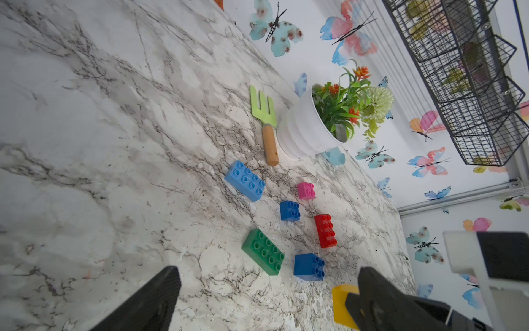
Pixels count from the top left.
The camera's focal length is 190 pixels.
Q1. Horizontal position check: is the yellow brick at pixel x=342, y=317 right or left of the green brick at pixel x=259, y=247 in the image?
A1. Right

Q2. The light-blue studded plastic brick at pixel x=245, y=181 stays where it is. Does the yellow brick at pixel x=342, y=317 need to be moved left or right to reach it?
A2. Left

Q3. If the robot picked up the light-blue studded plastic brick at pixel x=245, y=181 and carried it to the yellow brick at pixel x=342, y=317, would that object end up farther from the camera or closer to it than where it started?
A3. Closer

